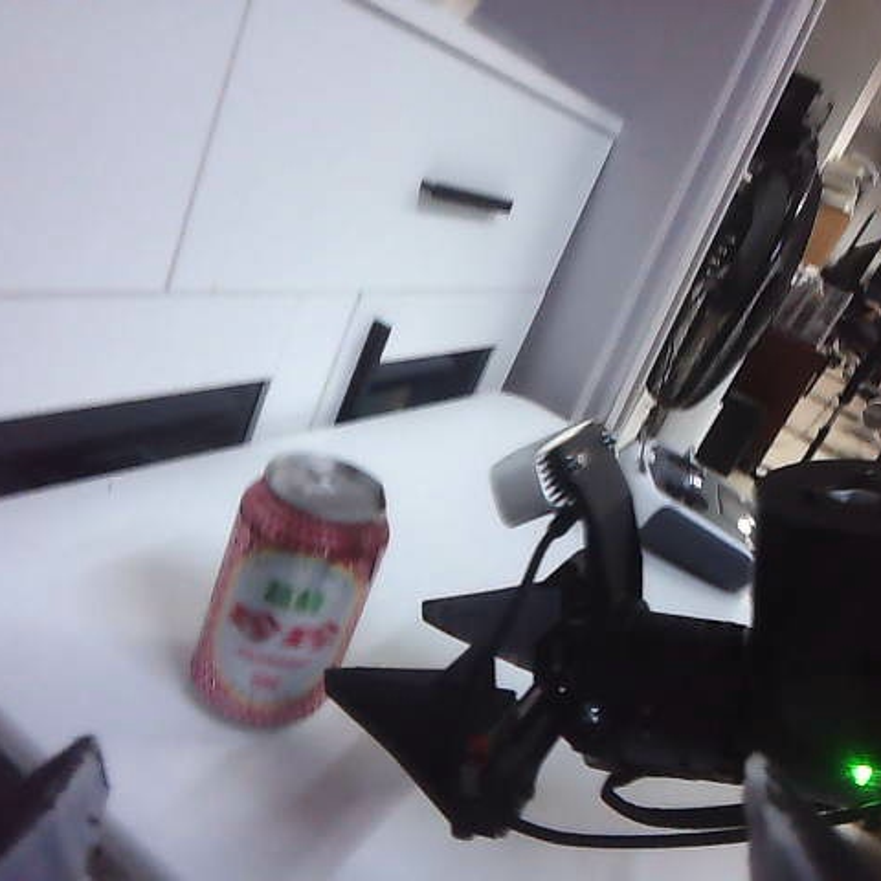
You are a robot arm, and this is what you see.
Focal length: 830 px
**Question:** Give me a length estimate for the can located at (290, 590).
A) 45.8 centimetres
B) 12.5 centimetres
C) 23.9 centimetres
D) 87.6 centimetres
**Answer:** B) 12.5 centimetres

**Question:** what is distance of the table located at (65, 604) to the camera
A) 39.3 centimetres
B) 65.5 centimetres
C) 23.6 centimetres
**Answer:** A) 39.3 centimetres

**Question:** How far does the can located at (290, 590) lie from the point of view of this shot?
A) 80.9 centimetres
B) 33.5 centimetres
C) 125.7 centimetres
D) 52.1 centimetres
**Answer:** B) 33.5 centimetres

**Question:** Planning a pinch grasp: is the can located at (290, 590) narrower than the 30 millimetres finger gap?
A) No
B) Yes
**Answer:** A) No

